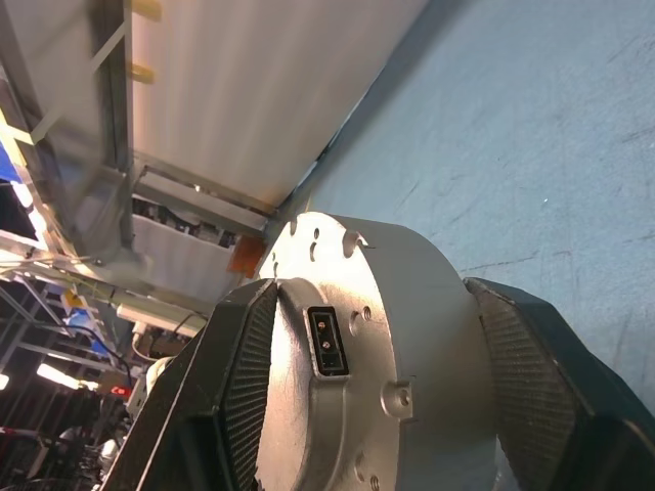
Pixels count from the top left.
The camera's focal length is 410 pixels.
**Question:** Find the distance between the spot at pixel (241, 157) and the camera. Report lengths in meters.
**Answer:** around 0.927 meters

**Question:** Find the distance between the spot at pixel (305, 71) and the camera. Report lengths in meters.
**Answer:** around 0.715 meters

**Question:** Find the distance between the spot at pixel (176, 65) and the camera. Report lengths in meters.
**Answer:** around 0.765 meters

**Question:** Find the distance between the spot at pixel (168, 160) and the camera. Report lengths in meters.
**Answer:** around 0.971 meters

